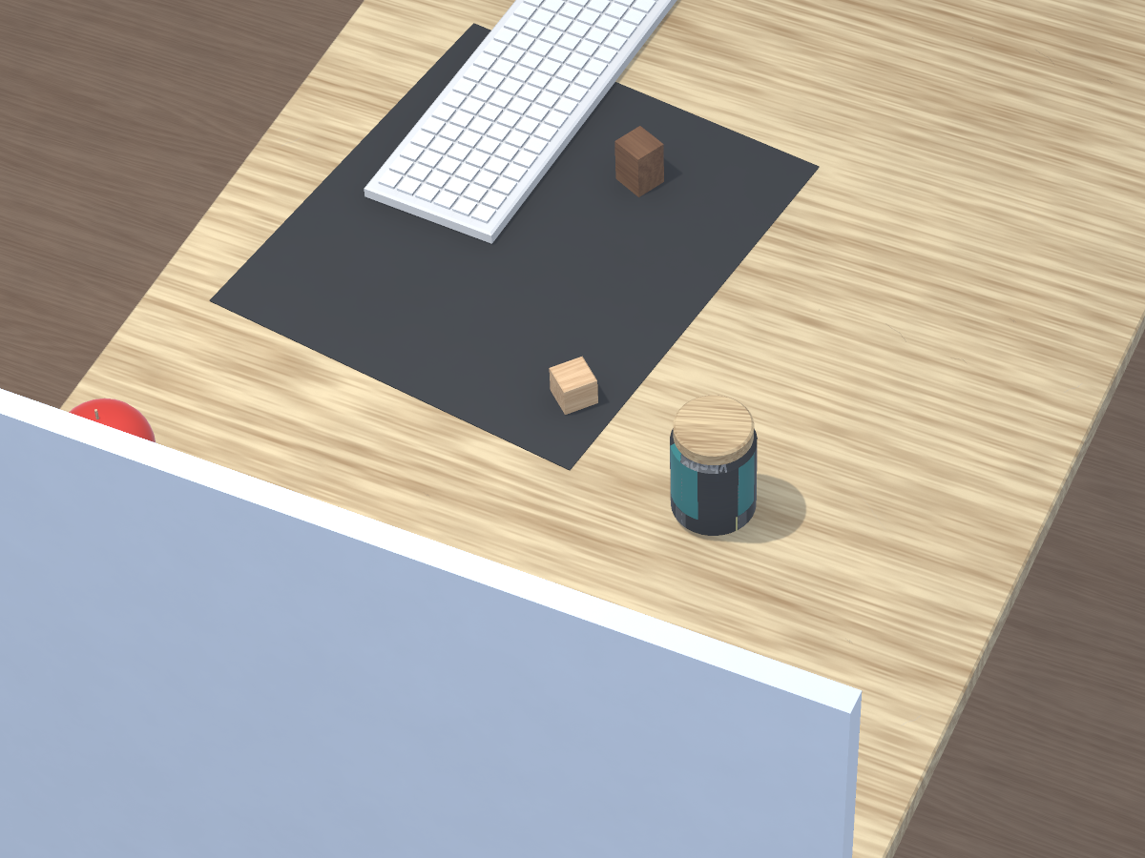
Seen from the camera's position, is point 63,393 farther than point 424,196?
Yes

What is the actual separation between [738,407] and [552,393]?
21.1cm

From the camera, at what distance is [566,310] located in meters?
2.812

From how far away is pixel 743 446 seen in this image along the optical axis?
2.574 m

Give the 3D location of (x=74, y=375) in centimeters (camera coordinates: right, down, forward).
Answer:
(-56.1, -6.1, 368.2)

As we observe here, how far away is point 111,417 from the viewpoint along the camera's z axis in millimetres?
2649

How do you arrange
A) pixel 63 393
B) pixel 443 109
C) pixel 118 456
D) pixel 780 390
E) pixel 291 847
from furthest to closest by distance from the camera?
pixel 63 393 > pixel 443 109 > pixel 780 390 > pixel 291 847 > pixel 118 456

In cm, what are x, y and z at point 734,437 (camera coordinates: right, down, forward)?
(12.8, 0.6, 257.7)

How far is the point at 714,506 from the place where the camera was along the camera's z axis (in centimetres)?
261.0

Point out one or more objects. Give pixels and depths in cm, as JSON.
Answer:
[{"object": "keyboard", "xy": [512, 111], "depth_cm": 295.3}, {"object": "jar", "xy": [713, 465], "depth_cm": 257.9}]

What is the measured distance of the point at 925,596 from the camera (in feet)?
8.527

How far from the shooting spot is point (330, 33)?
403.9 centimetres

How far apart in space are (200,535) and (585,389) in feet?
1.694

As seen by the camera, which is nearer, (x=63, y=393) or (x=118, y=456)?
(x=118, y=456)

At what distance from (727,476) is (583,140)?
0.483m

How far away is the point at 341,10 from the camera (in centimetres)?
406.6

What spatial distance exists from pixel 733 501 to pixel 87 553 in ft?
1.755

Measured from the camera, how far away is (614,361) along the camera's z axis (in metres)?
2.771
